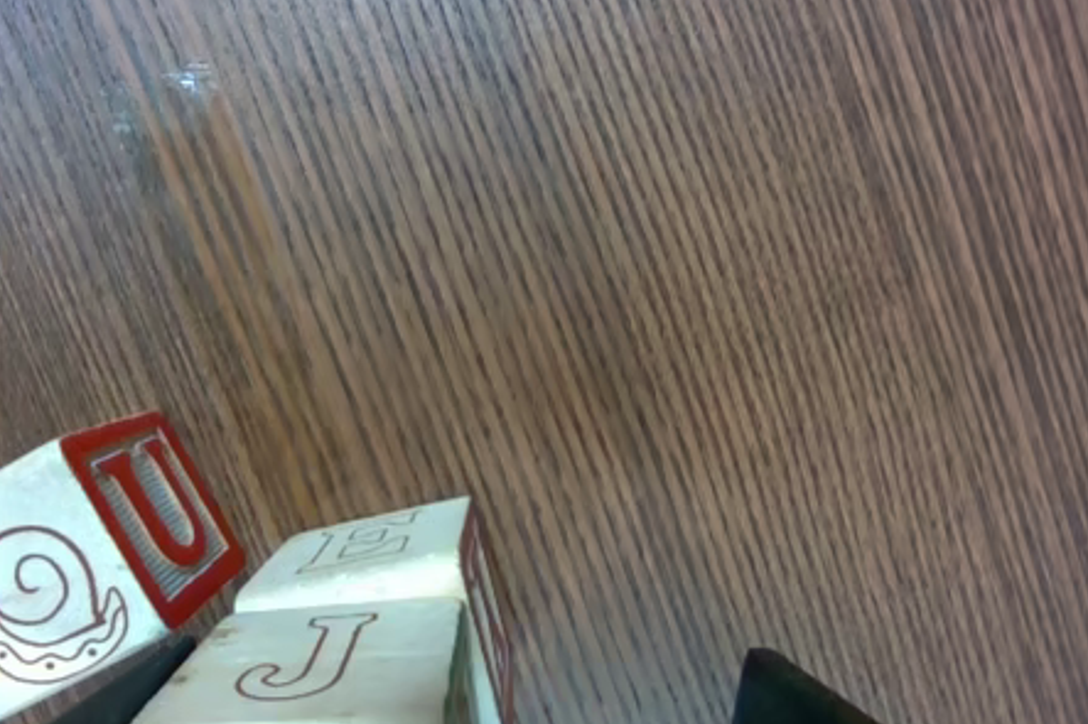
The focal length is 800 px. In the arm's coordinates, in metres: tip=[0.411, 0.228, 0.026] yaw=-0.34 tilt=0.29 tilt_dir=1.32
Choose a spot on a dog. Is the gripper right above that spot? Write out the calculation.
Dog: at (332, 708)
Where the gripper would land: (464, 687)
Gap right in the picture ~ -0.012 m
Gap up in the picture ~ 0.009 m (as if seen from straight overhead; perspective puts the point's pixel below the landing spot)
Picture right, in the arm's axes = (cos(yaw), sin(yaw)) = (cos(-0.34), sin(-0.34)) = (0.943, -0.333)
Picture up, in the arm's axes = (-sin(yaw), cos(yaw)) = (0.333, 0.943)
Move = gap right * picture right + gap up * picture up = -0.012 * (0.943, -0.333) + 0.009 * (0.333, 0.943) = (-0.008, 0.012) m
New position = tip + move = (0.411, 0.228) + (-0.008, 0.012) = (0.403, 0.240) m
Length of the move = sqrt((-0.008)**2 + 0.012**2) = 0.014 m
Lined up (within 0.02 m)? 0.014 < 0.02, so yes
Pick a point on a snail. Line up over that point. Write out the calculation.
Snail: at (57, 568)
Where the gripper would land: (464, 687)
Gap right in the picture ~ -0.054 m
Gap up in the picture ~ 0.011 m
Picture right, in the arm's axes = (cos(yaw), sin(yaw)) = (cos(-0.34), sin(-0.34)) = (0.943, -0.333)
Picture up, in the arm's axes = (-sin(yaw), cos(yaw)) = (0.333, 0.943)
Move = gap right * picture right + gap up * picture up = -0.054 * (0.943, -0.333) + 0.011 * (0.333, 0.943) = (-0.047, 0.028) m
New position = tip + move = (0.411, 0.228) + (-0.047, 0.028) = (0.364, 0.256) m
Length of the move = sqrt((-0.047)**2 + 0.028**2) = 0.055 m
Lined up before the move (within 0.02 m)? 0.055 >= 0.02, so no
